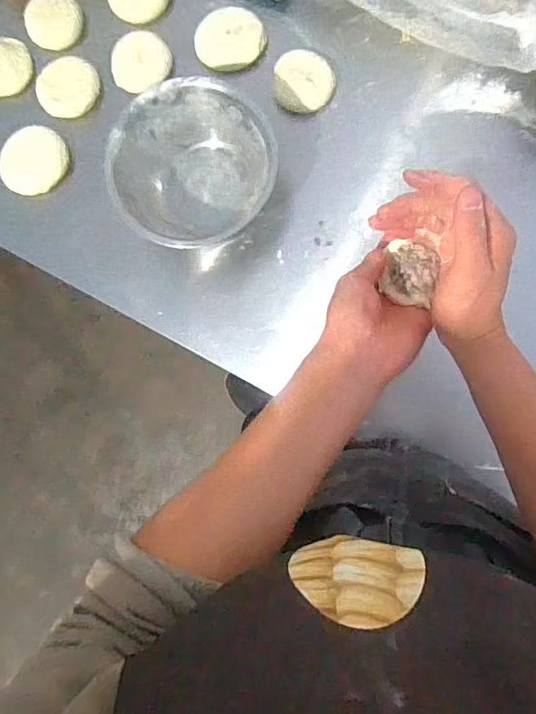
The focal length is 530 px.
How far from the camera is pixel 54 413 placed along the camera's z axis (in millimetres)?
1715

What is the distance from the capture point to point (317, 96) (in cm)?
68.9

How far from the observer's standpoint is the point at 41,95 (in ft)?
2.47

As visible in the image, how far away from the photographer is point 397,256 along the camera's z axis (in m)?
0.48

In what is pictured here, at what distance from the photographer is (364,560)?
0.32m

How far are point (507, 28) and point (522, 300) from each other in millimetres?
330

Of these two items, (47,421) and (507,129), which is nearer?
(507,129)

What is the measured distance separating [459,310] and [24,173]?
0.64 metres

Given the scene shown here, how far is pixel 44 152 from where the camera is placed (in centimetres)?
75.3

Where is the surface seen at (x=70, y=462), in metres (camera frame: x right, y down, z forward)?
(-0.601, 0.320, 1.686)

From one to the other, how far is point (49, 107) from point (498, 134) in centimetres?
61.7

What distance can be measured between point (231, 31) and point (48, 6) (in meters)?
0.26

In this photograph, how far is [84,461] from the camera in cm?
166.8

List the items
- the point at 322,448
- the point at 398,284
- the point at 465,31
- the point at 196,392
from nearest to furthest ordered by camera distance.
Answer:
the point at 322,448 → the point at 398,284 → the point at 465,31 → the point at 196,392

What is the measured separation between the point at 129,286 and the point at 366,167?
0.36 metres

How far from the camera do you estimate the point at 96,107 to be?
769mm

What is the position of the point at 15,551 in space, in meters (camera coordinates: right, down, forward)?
(-0.754, 0.583, 1.675)

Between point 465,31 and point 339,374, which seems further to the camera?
point 465,31

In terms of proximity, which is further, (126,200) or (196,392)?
(196,392)

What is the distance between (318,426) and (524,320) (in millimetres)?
434

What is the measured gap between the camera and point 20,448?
1724 millimetres

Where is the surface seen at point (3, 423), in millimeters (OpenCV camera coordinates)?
(-826, 207, 1741)

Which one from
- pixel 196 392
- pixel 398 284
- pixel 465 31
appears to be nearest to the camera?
pixel 398 284
